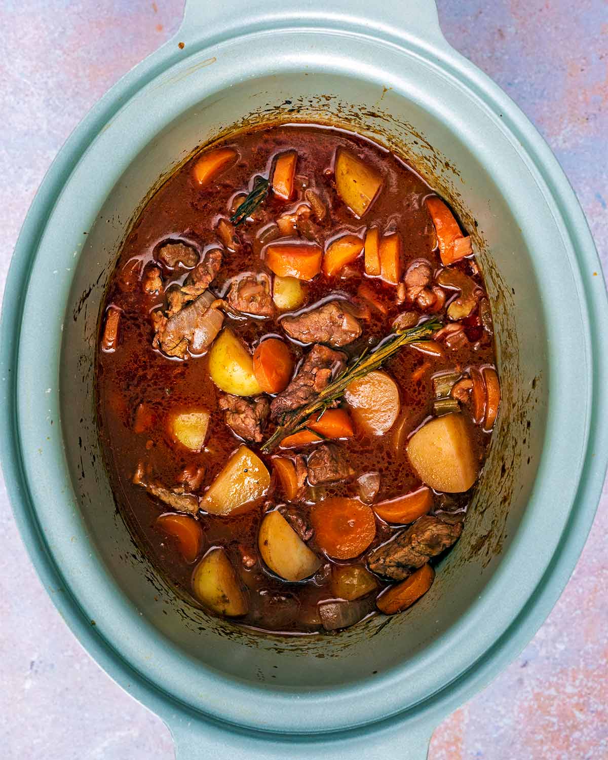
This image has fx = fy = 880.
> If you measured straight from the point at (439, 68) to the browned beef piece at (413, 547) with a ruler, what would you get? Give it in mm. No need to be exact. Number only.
210
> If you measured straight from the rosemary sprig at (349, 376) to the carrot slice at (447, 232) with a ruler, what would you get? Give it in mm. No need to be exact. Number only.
83
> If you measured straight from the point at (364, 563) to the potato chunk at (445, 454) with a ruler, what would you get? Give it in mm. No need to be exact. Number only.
64
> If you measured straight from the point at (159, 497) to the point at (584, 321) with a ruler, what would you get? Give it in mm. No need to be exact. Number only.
206
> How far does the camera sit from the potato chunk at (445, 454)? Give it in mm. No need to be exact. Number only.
411
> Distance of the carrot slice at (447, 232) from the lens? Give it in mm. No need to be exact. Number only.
414
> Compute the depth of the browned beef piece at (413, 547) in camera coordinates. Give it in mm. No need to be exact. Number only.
406
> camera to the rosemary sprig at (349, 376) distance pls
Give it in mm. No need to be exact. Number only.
401
